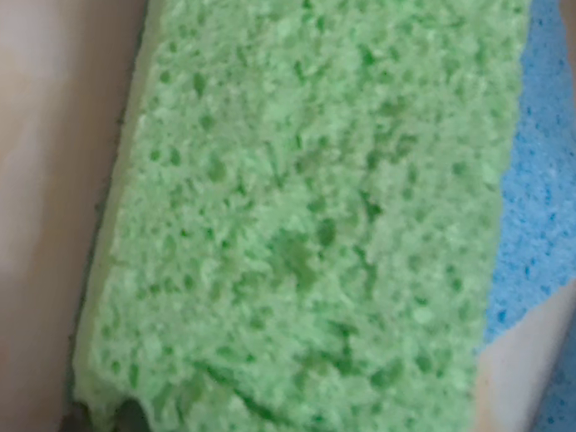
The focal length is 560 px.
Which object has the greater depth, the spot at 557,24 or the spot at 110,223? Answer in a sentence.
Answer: Given the spot at 557,24 and the spot at 110,223, the farther one from the lens is the spot at 557,24.
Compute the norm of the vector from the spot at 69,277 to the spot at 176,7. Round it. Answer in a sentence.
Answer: The spot at 69,277 and the spot at 176,7 are 5 centimetres apart.
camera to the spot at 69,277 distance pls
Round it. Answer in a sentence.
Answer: The picture puts the spot at 69,277 at a depth of 10 centimetres.
